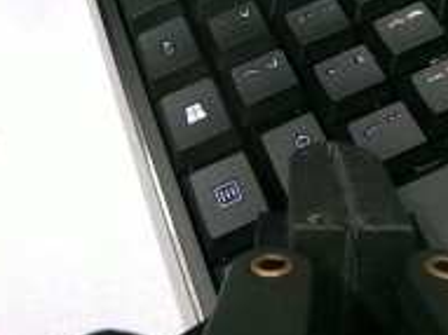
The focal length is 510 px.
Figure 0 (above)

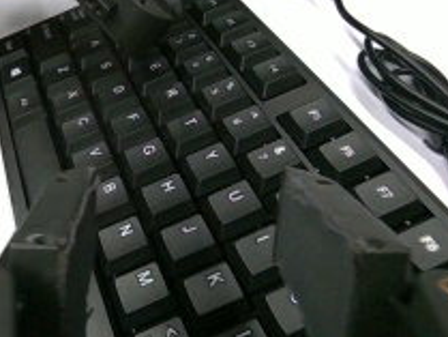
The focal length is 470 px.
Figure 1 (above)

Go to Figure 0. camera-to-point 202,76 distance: 5.3 inches
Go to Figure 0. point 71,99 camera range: 6.5 inches
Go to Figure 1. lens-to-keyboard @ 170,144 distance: 7.0 inches
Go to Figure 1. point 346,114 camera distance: 7.0 inches
